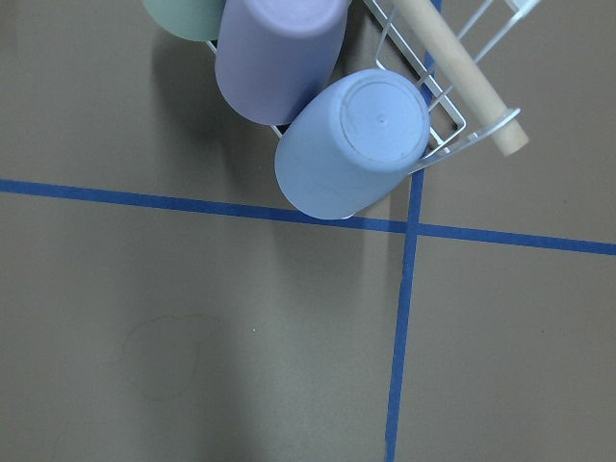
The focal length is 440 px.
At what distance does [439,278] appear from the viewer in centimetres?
38.6

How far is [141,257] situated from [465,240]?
27.5 centimetres

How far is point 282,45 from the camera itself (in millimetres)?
203

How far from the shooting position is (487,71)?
1.249 ft

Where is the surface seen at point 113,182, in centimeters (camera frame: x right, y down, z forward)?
(-16.1, -3.9, 36.5)

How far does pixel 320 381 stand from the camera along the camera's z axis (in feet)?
1.239

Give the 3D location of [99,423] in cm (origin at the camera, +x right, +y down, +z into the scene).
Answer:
(-17.2, 16.0, 36.5)

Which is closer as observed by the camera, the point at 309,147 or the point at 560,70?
the point at 309,147

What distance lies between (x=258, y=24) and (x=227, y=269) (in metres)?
0.220

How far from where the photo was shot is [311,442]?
378 mm

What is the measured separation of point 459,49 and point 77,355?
35.8cm

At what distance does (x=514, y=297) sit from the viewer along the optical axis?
15.28 inches

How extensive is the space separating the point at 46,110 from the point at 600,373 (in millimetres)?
522

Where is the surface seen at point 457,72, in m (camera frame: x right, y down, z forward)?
(0.069, -0.073, 0.205)

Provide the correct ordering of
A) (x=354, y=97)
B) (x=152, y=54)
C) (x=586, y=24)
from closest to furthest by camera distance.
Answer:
(x=354, y=97), (x=152, y=54), (x=586, y=24)

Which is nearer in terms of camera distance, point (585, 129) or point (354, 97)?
point (354, 97)

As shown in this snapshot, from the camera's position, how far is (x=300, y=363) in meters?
0.378

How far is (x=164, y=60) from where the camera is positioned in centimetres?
36.2

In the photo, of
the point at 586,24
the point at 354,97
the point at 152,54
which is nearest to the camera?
the point at 354,97

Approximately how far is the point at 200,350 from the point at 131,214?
5.02 inches

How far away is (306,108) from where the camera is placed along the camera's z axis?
226 mm

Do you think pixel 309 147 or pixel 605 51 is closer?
pixel 309 147

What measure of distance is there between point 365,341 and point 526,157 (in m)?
0.212
